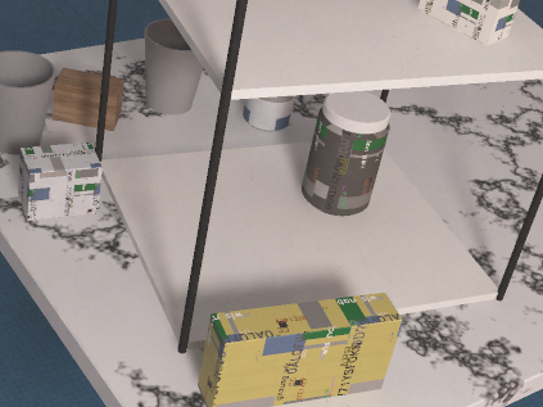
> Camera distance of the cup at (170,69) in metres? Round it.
1.4 metres
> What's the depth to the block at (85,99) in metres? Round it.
1.3 metres
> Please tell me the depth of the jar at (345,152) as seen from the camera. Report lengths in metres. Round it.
1.2 metres
